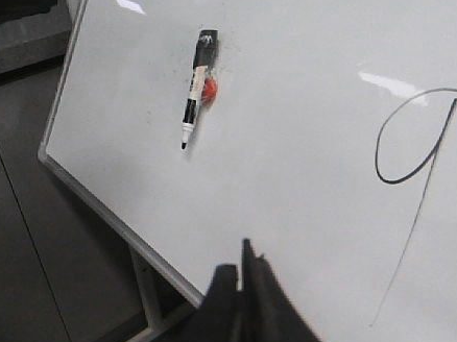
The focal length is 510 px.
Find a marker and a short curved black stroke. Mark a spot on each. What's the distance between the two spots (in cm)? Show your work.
Marker: at (208, 42), depth ~ 58.8 cm
Short curved black stroke: at (437, 90), depth ~ 41.6 cm
Offset in the image plane ~ 21.0 cm
Depth offset = 58.8 - 41.6 = 17.2 cm
Total distance = sqrt(offset in the image plane**2 + depth offset**2) = sqrt(21.0**2 + 17.2**2) = 27.1 cm
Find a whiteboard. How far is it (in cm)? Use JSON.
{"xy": [341, 21], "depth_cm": 48.6}
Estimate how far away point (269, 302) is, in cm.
9.2
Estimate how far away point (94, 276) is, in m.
1.200
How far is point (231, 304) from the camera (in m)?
0.092
